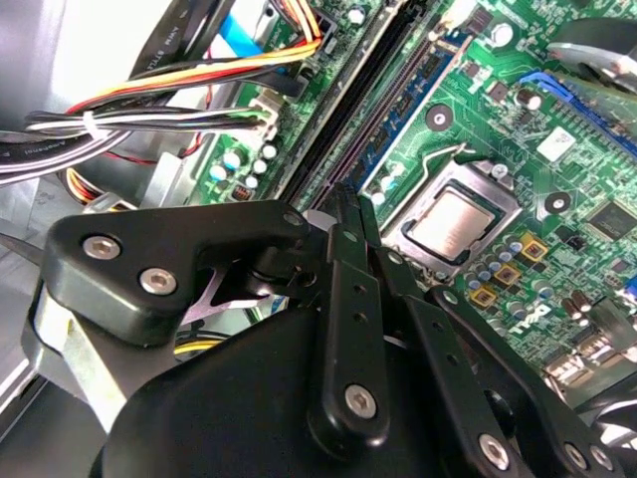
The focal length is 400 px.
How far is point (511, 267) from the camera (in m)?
0.20
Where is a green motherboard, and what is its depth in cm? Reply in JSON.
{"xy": [476, 154], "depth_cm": 18.2}
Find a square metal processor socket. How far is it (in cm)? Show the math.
Pixel: (454, 223)
Endpoints: (433, 251), (470, 199)
Size in pixels = √((470 - 433)² + (251 - 199)²) = 64 px
Physical size ≈ 3.2 cm
Distance from the camera = focal length · physical size / size in pixels = 400 · 3.2 / 64 = 20.0 cm
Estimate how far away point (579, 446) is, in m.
0.08
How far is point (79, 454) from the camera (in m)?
0.21
